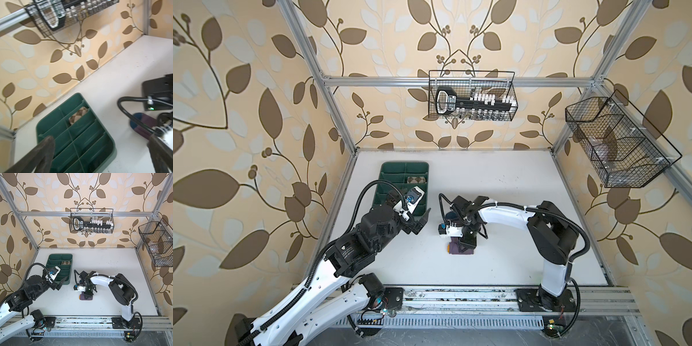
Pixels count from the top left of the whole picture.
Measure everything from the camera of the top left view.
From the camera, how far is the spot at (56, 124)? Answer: 44.9cm
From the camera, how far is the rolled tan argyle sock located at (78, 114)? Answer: 43.6cm
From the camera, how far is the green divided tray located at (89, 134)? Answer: 38.7cm
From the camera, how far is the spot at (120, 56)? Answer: 68.5cm
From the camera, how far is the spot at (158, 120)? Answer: 22.8cm
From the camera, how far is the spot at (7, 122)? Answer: 63.8cm
